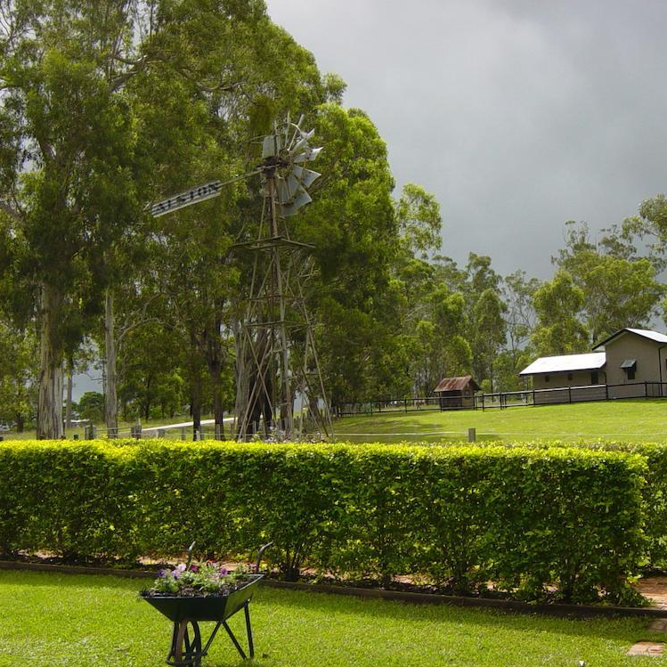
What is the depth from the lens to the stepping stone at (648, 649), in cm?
641.0
